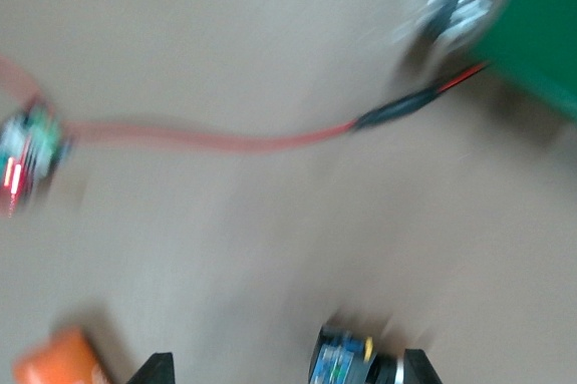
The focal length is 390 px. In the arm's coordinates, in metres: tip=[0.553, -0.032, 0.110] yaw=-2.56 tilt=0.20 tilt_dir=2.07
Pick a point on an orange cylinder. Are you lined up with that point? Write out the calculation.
Orange cylinder: at (59, 376)
Where the gripper would land: (304, 251)
Offset right in the picture ≈ -0.170 m
Offset up in the picture ≈ -0.074 m
Picture right, in the arm's axes = (cos(yaw), sin(yaw)) = (cos(-2.56), sin(-2.56)) = (-0.836, -0.549)
Picture up, in the arm's axes = (-sin(yaw), cos(yaw)) = (0.549, -0.836)
Move = offset right × picture right + offset up × picture up = -0.170 × (-0.836, -0.549) + (-0.074) × (0.549, -0.836) = (0.101, 0.155) m
New position = tip + move = (0.553, -0.032) + (0.101, 0.155) = (0.654, 0.123) m
Length of the move = √(0.101² + 0.155²) = 0.185 m
Lined up (within 0.02 m)? 0.185 ≥ 0.02, so no
